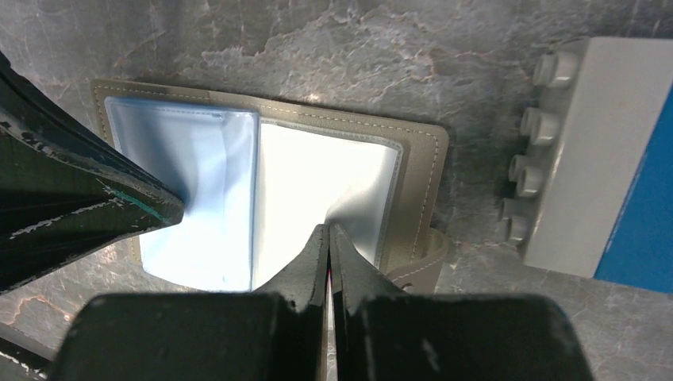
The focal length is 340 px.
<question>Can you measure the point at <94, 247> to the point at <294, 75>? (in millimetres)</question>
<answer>107 mm</answer>
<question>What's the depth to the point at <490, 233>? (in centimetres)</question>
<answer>13.5 cm</answer>
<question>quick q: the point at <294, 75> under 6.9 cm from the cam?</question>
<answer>nope</answer>
